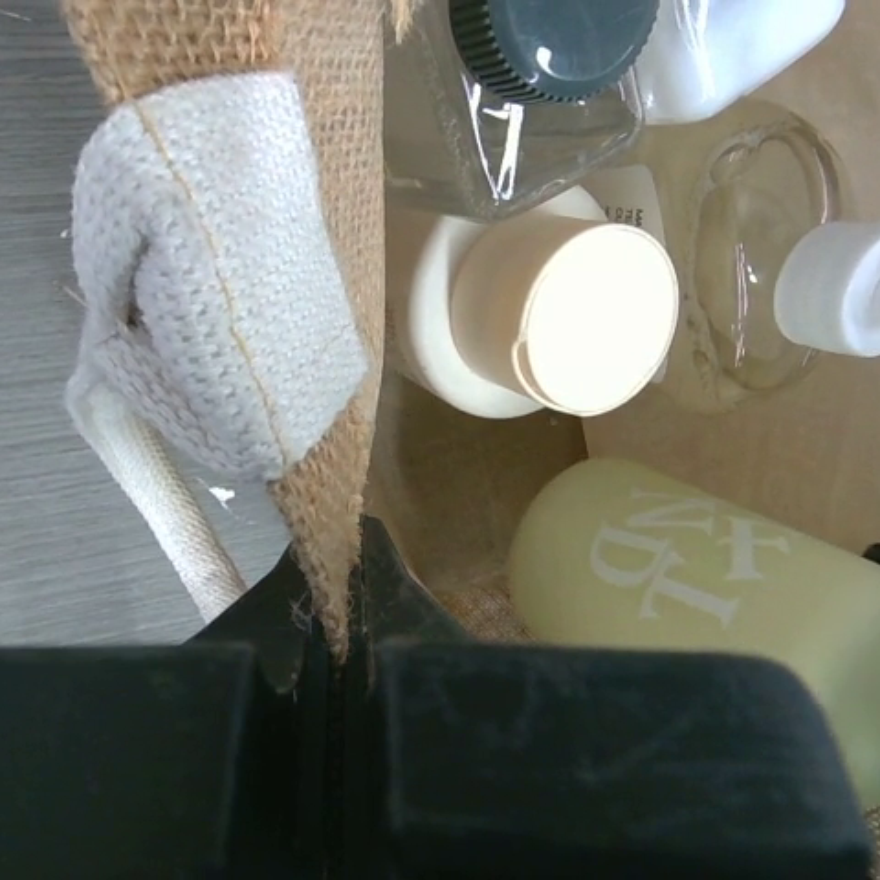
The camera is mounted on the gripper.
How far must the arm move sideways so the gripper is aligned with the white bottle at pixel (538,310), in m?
Roughly 0.045 m right for the white bottle at pixel (538,310).
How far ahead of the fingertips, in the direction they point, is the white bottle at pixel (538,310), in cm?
Roughly 4.4 cm.
